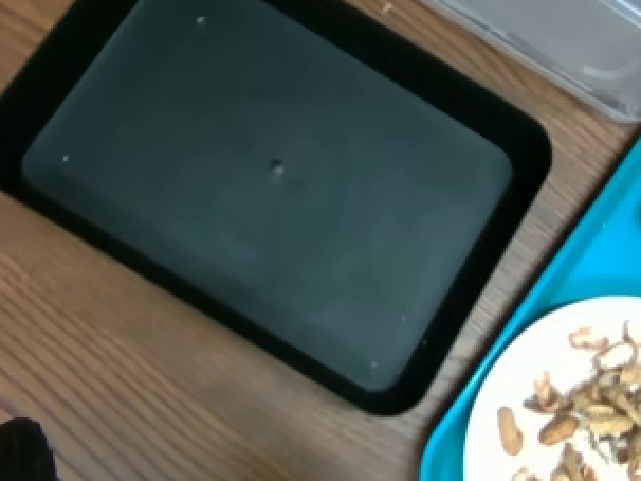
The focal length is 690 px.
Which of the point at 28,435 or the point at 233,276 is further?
the point at 233,276

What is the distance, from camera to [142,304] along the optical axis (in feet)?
1.28

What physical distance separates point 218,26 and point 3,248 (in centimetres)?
17.4

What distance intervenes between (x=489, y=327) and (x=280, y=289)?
12.3 centimetres

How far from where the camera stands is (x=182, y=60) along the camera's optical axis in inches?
16.08

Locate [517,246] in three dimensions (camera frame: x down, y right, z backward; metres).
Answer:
(0.004, 0.118, -0.402)

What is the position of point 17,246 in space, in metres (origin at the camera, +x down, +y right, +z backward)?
(0.003, -0.164, -0.391)

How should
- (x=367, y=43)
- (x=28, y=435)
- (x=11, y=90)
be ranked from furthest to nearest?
(x=367, y=43) > (x=11, y=90) > (x=28, y=435)

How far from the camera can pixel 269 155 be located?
0.40 meters

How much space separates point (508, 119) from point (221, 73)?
170 mm

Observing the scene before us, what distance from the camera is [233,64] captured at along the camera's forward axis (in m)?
0.41

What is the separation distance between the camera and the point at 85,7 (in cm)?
38.7

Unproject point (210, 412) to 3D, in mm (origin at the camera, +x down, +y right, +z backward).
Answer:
(93, -59, -383)

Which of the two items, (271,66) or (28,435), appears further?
(271,66)

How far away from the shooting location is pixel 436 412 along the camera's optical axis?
387 millimetres

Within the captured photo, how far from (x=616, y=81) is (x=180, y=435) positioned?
1.089 ft

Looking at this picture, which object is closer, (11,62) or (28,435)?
(28,435)

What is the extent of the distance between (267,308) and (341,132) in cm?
11.1

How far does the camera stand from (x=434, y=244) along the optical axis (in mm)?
399

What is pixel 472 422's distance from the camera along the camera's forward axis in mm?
381

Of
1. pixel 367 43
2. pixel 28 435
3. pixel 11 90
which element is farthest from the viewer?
pixel 367 43

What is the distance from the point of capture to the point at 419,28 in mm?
420

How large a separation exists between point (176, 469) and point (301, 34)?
0.840 feet
